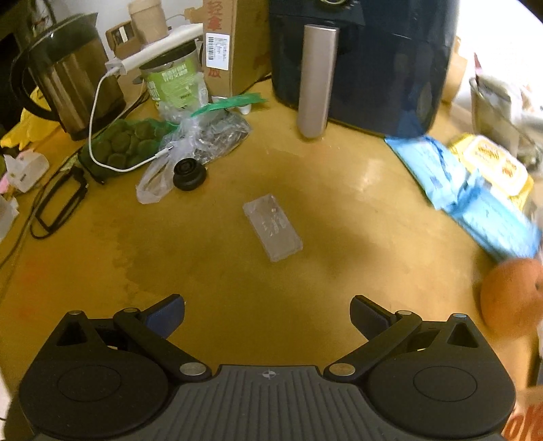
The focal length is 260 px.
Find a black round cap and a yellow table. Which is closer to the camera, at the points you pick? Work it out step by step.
Black round cap: at (188, 173), depth ~ 26.9 cm
Yellow table: at (238, 288), depth ~ 21.7 cm
Comparison: 21.7 < 26.9
Answer: yellow table
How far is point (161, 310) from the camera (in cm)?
10.2
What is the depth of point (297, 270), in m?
0.222
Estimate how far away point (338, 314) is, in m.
0.197
